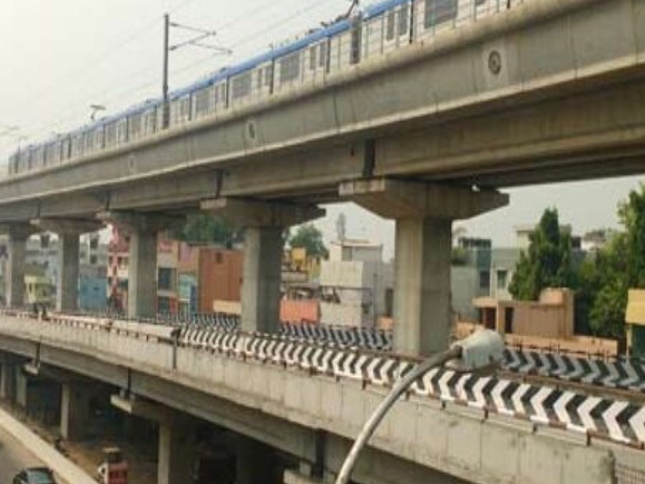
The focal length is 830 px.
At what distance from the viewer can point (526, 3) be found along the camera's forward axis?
16613 mm

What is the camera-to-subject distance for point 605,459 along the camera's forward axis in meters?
11.3

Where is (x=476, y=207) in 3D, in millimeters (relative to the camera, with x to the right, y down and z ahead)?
(4554, -1032, 24760)

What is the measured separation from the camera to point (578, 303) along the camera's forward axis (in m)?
60.8

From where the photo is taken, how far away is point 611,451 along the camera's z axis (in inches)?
443

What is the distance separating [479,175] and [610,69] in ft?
28.6

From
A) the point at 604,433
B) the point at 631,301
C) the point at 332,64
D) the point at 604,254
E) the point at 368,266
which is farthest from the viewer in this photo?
the point at 368,266

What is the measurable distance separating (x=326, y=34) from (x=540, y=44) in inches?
420

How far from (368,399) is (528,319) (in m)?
40.6

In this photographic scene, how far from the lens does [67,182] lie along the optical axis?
1858 inches

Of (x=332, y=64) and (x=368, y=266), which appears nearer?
(x=332, y=64)

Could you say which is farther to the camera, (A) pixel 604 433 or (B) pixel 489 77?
(B) pixel 489 77

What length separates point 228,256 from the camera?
251 feet

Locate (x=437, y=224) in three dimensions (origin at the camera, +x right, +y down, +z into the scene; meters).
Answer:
(3.37, -0.52, 24.42)

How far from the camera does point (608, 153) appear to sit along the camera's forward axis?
19.5m

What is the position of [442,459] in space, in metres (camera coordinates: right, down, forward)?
(2.07, 3.76, 14.34)

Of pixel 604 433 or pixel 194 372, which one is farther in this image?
pixel 194 372

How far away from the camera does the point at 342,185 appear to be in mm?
25224

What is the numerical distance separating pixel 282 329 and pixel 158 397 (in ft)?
36.8

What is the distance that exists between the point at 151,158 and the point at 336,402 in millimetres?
21555

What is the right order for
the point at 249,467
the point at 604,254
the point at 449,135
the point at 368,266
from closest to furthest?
the point at 449,135 → the point at 249,467 → the point at 604,254 → the point at 368,266

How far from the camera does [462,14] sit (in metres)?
21.2

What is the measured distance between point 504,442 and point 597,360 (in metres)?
12.7
